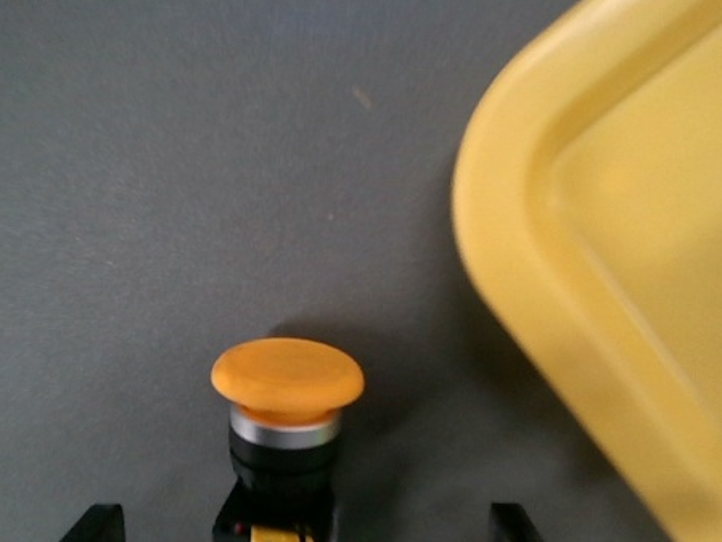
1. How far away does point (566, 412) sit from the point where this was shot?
17.4 cm
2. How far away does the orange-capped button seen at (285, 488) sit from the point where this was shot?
15.4 cm
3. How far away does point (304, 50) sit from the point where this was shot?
16.1 cm
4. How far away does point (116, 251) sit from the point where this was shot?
17.6 cm
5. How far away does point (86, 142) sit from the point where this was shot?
17.0 cm
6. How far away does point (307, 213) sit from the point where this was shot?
16.9 cm
